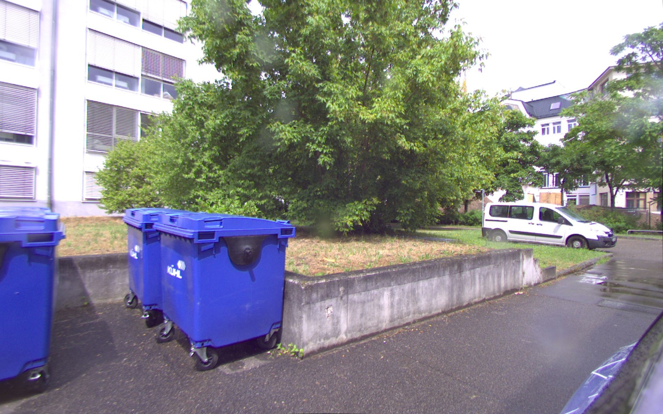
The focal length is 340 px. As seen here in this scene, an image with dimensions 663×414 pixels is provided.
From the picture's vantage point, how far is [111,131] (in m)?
15.9

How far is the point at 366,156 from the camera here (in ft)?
26.9

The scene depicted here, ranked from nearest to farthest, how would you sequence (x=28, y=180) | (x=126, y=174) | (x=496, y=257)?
1. (x=496, y=257)
2. (x=126, y=174)
3. (x=28, y=180)

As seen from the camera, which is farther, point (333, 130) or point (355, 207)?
point (355, 207)

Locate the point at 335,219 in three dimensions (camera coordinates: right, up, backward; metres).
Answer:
(0.19, -0.36, -7.66)

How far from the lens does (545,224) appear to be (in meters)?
14.1

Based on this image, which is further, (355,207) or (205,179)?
(205,179)

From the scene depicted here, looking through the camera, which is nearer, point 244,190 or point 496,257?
point 496,257

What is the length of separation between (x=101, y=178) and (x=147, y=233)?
10948 millimetres

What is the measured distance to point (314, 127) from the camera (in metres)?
6.85

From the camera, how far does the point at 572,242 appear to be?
44.0 ft

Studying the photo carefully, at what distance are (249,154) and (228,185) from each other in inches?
33.6

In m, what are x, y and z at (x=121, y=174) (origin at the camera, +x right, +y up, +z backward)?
(-7.38, 1.00, -12.30)

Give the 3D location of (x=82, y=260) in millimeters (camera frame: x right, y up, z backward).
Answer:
(-3329, -759, -4671)

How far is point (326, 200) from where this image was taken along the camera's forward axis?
7582 millimetres

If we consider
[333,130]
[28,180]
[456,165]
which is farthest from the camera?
[28,180]

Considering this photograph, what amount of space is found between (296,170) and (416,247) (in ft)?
14.1

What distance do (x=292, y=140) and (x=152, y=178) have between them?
3.48m

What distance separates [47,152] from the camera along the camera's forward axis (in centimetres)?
1423

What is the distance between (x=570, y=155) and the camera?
86.5ft

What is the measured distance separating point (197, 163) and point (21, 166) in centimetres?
975

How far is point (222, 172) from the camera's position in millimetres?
7334

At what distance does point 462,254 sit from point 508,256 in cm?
129
